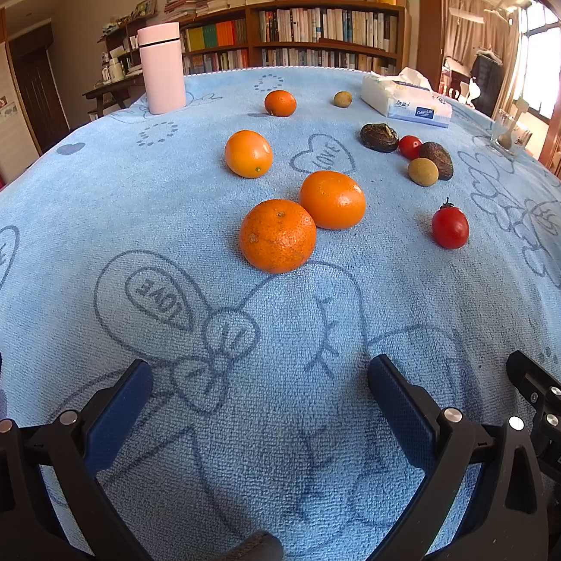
Input: Can you tell me if the pink tumbler is right or left of the small red tomato at 450,225 in this shot?
Output: left
Input: If the blue terry cloth at 107,258 were pushed to the pink tumbler, would it move closer to the viewer or farther from the viewer?
Output: farther
Input: In image coordinates, must the blue terry cloth at 107,258 move up or down to reach the pink tumbler?
Output: up
